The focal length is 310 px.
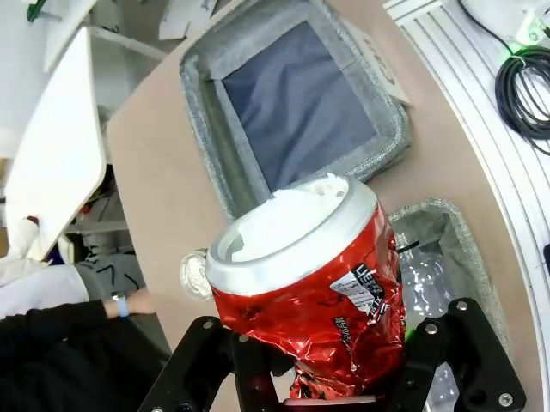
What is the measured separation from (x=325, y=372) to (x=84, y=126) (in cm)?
85.0

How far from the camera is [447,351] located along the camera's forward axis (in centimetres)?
9.7

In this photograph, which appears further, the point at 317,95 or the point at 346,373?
the point at 317,95

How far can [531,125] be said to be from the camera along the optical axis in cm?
34.8

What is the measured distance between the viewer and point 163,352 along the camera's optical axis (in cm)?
58.6

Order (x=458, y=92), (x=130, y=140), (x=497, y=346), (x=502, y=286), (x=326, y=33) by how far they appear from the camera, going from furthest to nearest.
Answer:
(x=130, y=140) > (x=458, y=92) > (x=326, y=33) > (x=502, y=286) > (x=497, y=346)

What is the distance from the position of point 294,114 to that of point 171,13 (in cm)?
187.1

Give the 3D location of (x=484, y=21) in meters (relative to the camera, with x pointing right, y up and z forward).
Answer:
(0.338, 0.308, 0.355)

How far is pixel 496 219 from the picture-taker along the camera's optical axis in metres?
0.290

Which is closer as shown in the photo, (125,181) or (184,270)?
(184,270)

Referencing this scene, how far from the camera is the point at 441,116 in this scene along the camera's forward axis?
31.7 cm

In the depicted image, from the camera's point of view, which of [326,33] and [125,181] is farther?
[125,181]

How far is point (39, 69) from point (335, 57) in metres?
1.780

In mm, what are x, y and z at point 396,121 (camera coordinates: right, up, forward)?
(112, 83, 266)

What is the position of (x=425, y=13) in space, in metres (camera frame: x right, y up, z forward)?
(0.268, 0.353, 0.432)

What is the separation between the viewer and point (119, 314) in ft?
1.987

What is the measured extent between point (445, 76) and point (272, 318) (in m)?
0.507

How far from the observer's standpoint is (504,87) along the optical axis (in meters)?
0.356

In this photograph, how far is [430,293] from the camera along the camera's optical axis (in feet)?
1.048

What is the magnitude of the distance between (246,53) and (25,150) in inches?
46.06

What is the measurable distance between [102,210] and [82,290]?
138.0cm

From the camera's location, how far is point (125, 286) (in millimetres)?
1015

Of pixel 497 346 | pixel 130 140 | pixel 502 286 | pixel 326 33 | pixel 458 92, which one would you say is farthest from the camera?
pixel 130 140
